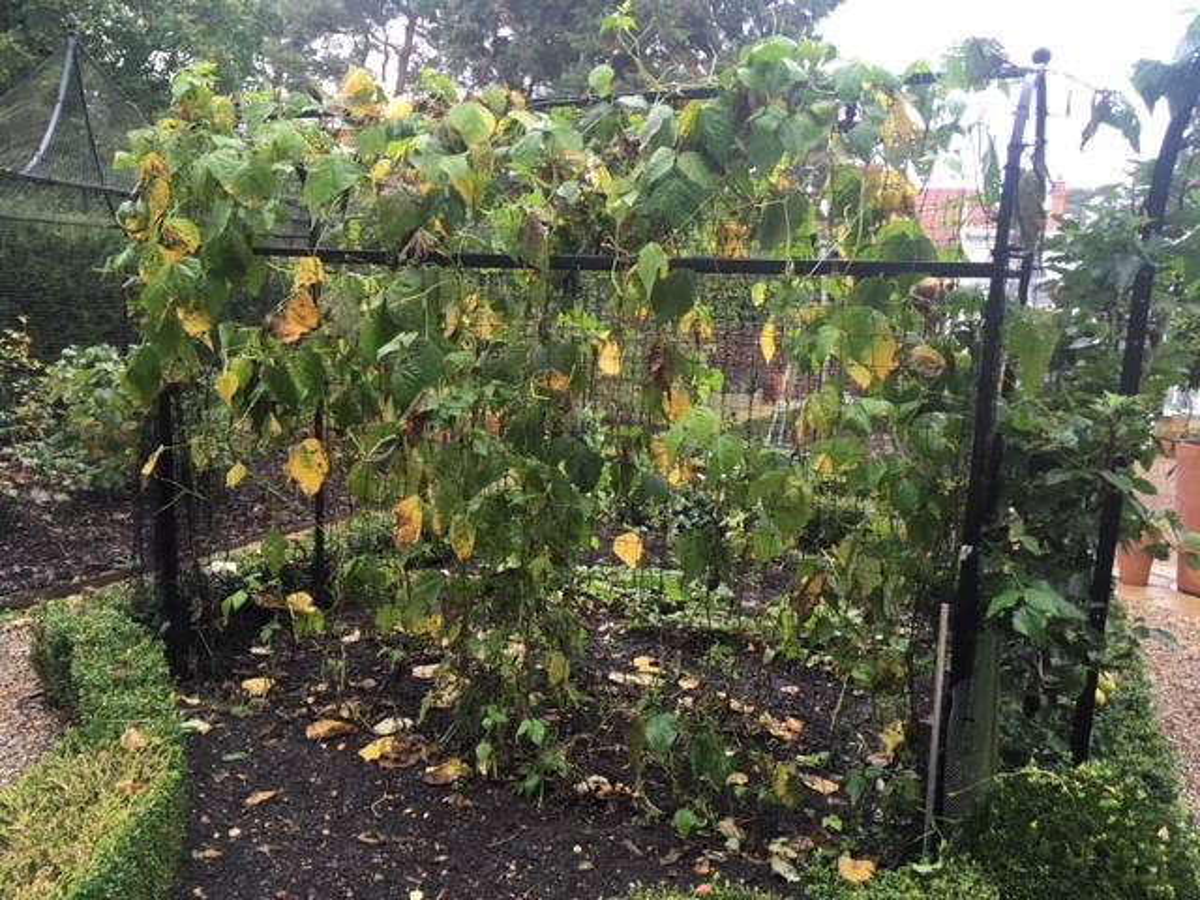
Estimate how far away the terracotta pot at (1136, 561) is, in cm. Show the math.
Opposite edges: (1134, 541), (1134, 587)
Actual size ≈ 27.9 cm
Size in the image = 587 - 541 = 46 px
Focal length ≈ 930 px
Depth = focal length × actual size / size in the image = 930 × 27.9 / 46 = 564.1 cm
